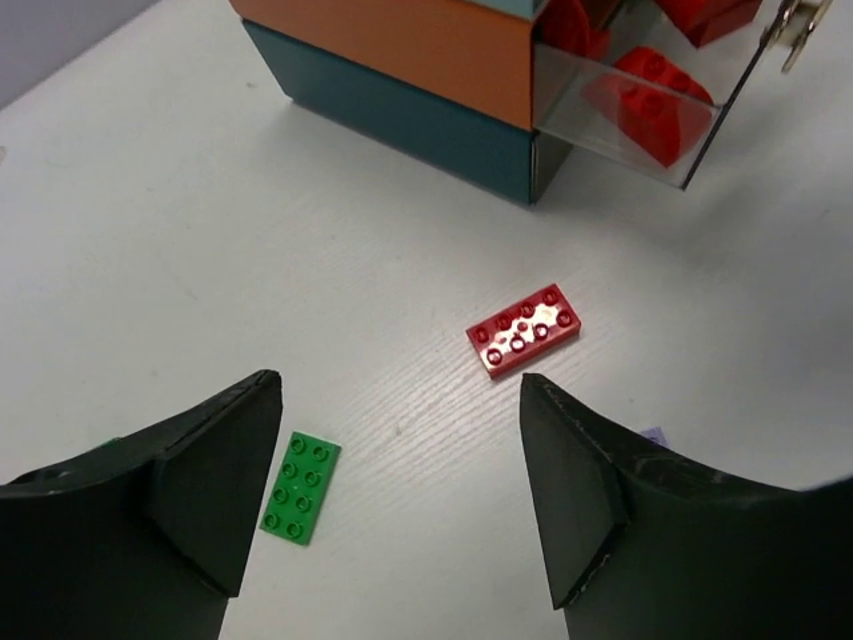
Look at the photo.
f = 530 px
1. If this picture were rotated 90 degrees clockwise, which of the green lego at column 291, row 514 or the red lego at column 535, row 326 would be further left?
the green lego
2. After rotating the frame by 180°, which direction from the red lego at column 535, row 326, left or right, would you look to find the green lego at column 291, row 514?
right
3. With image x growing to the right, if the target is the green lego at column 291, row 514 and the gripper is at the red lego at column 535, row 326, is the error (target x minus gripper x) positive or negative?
negative
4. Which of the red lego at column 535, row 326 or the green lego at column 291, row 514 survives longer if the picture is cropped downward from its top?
the green lego
